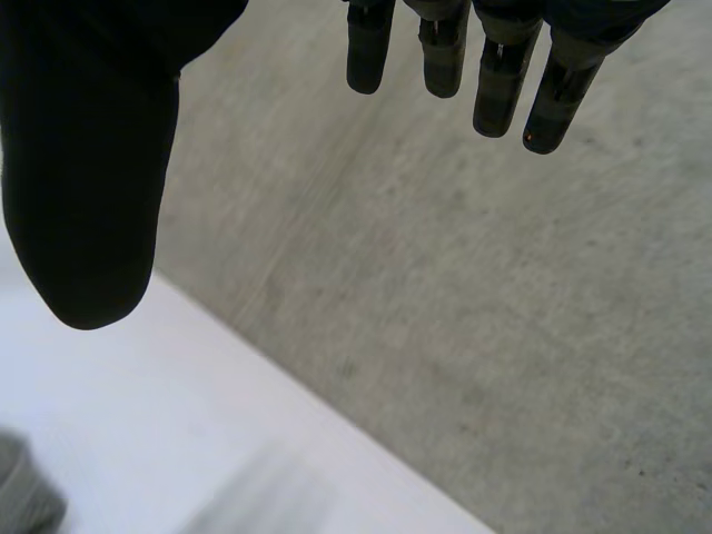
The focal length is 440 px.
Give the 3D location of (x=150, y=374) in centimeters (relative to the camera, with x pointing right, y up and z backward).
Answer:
(-24.9, -13.7, -54.0)

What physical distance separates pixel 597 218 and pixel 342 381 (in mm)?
464

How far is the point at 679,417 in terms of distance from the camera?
61.1cm

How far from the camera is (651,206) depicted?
0.605 metres

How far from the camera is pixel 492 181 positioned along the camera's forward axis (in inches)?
25.86

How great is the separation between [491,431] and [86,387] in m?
0.557

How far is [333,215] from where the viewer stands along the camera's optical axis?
722 mm

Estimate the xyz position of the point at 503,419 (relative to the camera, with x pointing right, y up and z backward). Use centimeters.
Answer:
(23.2, -24.1, -67.0)

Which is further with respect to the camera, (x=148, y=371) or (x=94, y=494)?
(x=148, y=371)

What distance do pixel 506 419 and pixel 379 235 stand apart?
0.346m

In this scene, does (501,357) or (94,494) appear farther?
(501,357)

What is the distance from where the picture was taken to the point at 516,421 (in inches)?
26.21

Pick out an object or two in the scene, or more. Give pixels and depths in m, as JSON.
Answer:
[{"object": "towel", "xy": [21, 496], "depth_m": 0.334}]

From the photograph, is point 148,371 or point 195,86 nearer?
point 148,371

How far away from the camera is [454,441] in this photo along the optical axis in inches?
27.17

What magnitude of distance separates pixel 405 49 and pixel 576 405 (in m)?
0.598

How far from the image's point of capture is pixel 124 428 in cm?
44.3

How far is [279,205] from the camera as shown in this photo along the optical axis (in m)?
0.744
